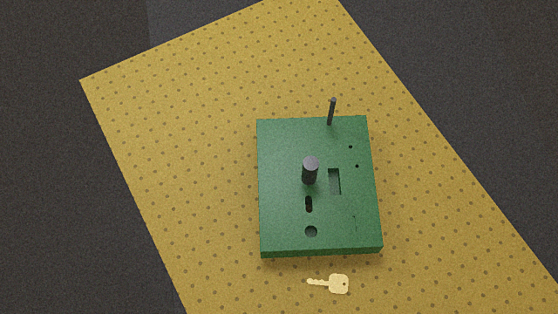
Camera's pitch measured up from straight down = 24°
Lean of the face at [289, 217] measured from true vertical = 90°
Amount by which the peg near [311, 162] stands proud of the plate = 5cm
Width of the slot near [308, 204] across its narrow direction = 1cm
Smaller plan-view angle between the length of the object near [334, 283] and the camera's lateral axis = 5°
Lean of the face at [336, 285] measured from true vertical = 90°
